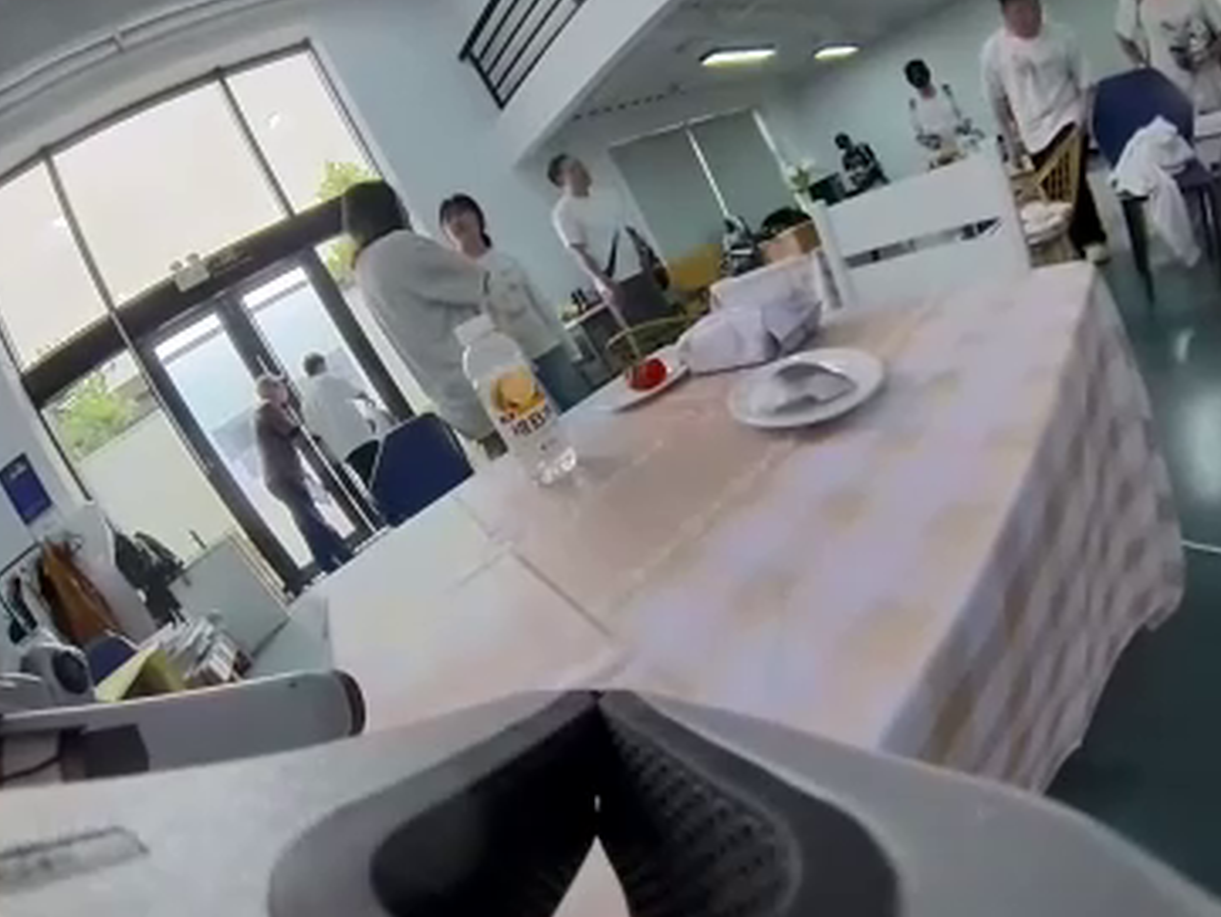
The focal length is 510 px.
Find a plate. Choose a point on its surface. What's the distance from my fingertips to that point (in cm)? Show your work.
Where the fingertips would meet: pixel (570, 673), depth ≈ 10.7 cm
Plate: pixel (857, 373), depth ≈ 38.4 cm
Ahead = object depth - fingertip depth = 38.4 - 10.7 = 27.7 cm
Right of the fingertips ≈ 21.2 cm
Down from the fingertips ≈ -10.0 cm
Straight-line distance = √(ahead² + right² + down²) = √(27.7² + 21.2² + (-10.0)²) = 36.3 cm
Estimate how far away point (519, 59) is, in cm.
377.5
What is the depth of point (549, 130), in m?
4.03
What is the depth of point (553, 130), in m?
4.04
